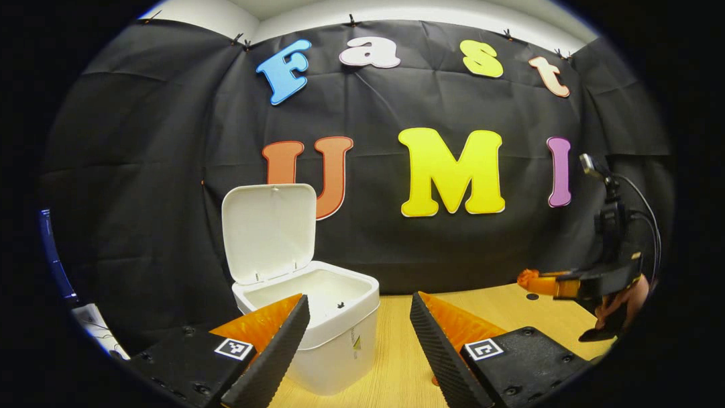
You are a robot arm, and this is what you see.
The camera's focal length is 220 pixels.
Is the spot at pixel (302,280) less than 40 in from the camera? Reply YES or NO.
YES

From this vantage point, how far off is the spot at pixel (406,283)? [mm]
674 mm

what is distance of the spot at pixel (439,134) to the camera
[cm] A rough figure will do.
61 cm

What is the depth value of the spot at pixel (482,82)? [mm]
558 mm

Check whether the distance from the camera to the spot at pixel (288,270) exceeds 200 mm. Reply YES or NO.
YES

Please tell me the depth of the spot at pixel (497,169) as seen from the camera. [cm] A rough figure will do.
58 cm

